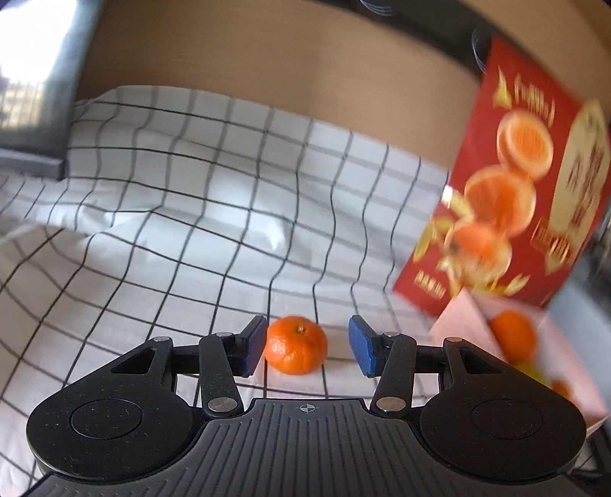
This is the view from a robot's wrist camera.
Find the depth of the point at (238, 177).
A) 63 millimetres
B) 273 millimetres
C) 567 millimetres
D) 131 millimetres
B)
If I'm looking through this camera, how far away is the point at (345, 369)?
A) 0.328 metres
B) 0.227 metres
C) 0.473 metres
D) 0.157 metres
B)
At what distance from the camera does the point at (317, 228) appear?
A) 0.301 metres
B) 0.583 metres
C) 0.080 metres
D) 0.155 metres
A)
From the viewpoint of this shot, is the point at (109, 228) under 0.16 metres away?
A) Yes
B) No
B)
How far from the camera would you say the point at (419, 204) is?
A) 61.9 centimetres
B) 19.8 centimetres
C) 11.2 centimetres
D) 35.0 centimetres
D)
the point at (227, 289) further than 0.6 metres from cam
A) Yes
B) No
B)
